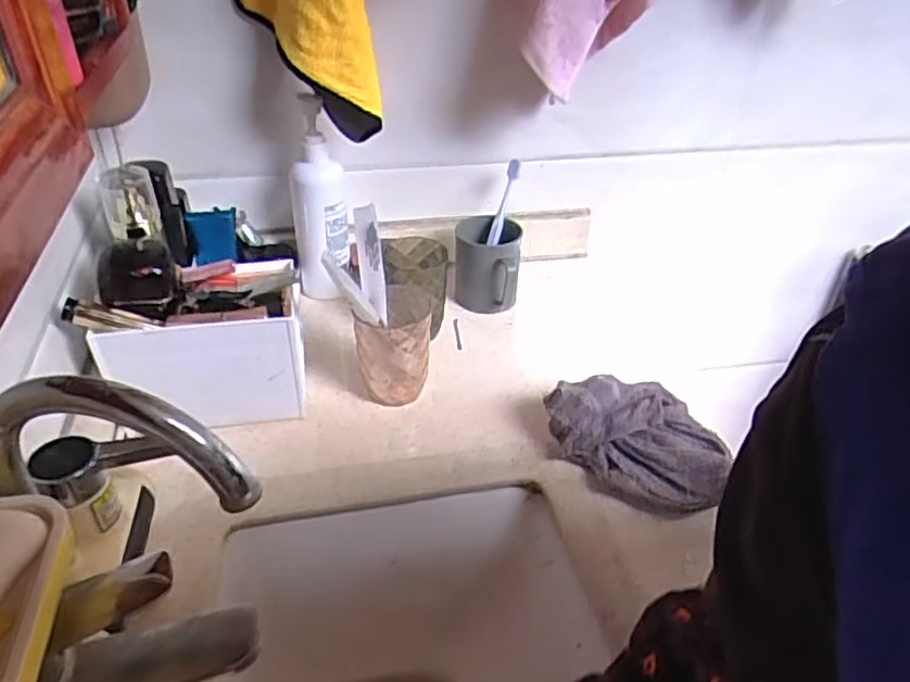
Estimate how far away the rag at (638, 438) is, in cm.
61.9
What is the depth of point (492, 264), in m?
0.80
